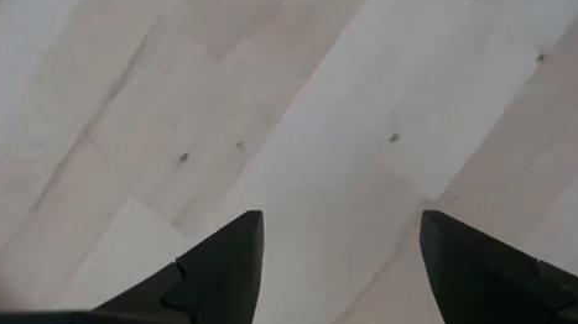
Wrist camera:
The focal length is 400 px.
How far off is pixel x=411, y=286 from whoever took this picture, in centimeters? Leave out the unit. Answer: 20.8
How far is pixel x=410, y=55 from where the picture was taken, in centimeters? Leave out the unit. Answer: 21.0
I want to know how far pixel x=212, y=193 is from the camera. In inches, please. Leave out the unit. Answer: 9.0
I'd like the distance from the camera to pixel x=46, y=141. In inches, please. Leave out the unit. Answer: 9.8
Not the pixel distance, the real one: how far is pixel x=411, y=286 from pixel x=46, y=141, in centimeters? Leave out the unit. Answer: 22.8
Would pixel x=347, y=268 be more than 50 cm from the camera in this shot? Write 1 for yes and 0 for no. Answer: 0
